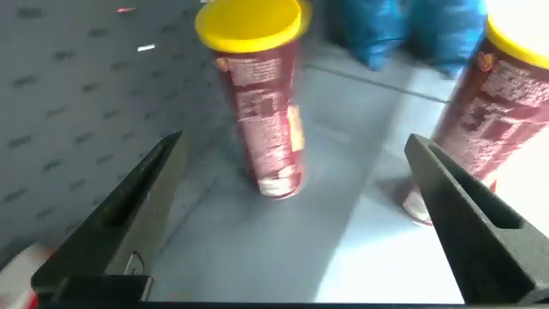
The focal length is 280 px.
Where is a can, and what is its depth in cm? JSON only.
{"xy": [250, 30], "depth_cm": 17.5}
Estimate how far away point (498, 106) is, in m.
0.174
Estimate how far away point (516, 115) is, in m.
0.173
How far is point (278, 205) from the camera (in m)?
0.327
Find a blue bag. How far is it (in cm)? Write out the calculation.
Location: (372, 21)
Endpoints: (346, 37), (403, 21)
Span in pixels = sqrt((403 - 346)^2 + (37 - 21)^2) = 59 px
Real span ≈ 8.7 cm
Distance from the camera = focal length * real span / span in pixels = 280 * 8.7 / 59 = 41.3 cm
